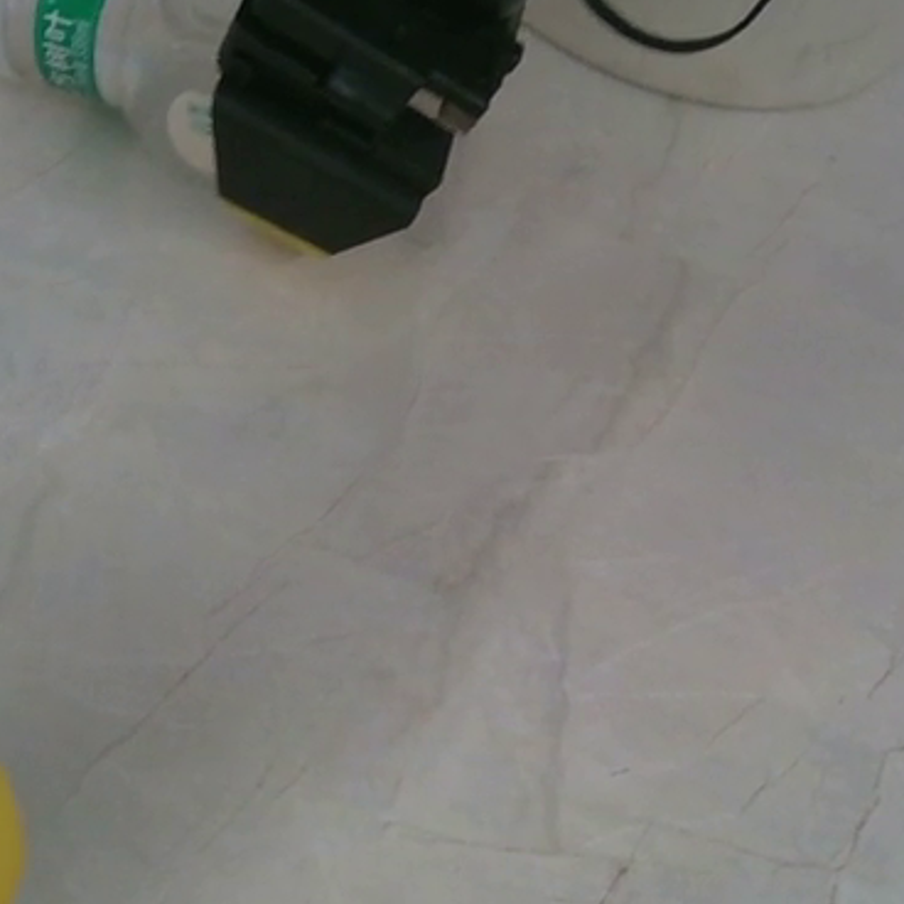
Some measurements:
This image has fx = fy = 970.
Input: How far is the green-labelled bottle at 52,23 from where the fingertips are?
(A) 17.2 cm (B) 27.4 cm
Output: B
